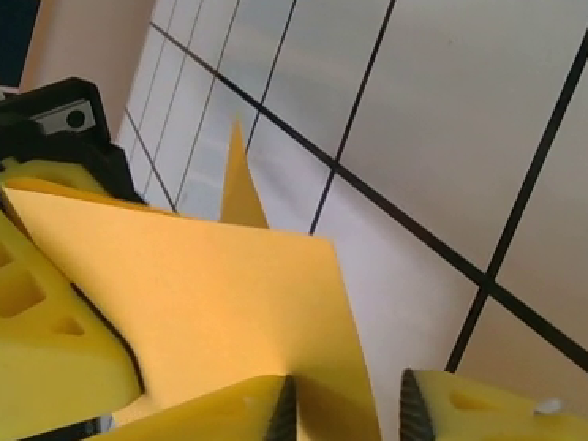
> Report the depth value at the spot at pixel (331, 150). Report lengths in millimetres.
253 mm
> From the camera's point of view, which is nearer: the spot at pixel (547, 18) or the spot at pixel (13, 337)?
the spot at pixel (13, 337)
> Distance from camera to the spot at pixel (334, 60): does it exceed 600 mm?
nope
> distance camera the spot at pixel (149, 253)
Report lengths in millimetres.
108 mm
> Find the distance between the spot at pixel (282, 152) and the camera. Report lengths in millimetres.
297 mm
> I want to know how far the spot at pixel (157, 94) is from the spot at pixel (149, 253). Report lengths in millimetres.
496 mm
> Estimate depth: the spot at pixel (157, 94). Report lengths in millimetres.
578 mm
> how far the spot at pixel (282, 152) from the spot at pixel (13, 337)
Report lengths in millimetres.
184 mm
